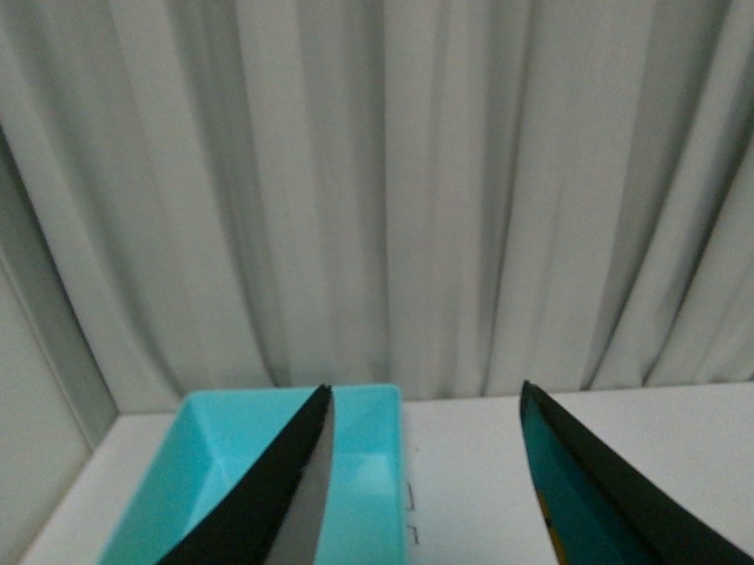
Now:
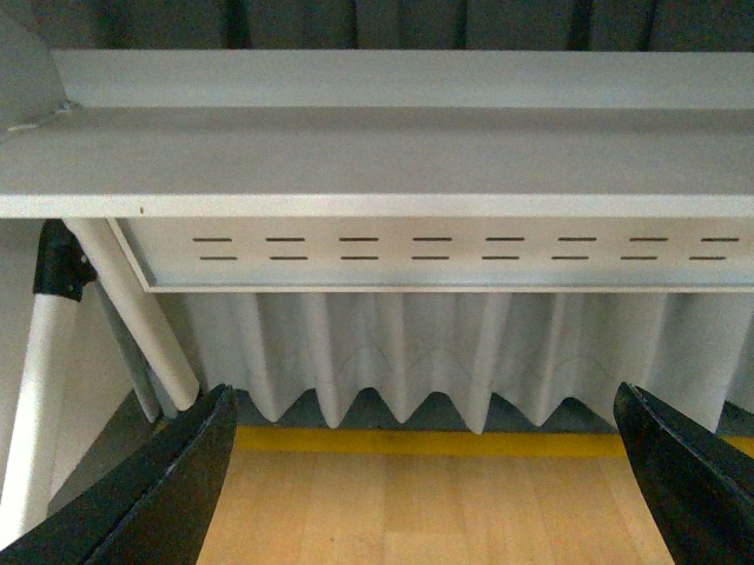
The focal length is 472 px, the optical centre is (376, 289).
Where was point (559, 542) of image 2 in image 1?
out of view
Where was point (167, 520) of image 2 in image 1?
on the gripper
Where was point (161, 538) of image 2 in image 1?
on the gripper
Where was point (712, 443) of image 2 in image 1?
on the gripper
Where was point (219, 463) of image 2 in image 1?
on the gripper
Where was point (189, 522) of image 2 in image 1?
on the gripper
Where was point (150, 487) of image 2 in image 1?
on the gripper
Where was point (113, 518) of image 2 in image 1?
on the gripper
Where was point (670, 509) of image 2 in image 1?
on the gripper
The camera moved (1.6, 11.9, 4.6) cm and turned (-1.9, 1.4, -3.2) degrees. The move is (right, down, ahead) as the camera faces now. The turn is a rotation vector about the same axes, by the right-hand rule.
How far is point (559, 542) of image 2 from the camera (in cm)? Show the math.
Same point in image 1: out of view, so can't triangulate
Depth ≈ 65.0 cm
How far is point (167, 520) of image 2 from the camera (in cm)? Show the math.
Same point in image 1: it moves with the camera, so can't triangulate
Depth ≈ 7.3 cm
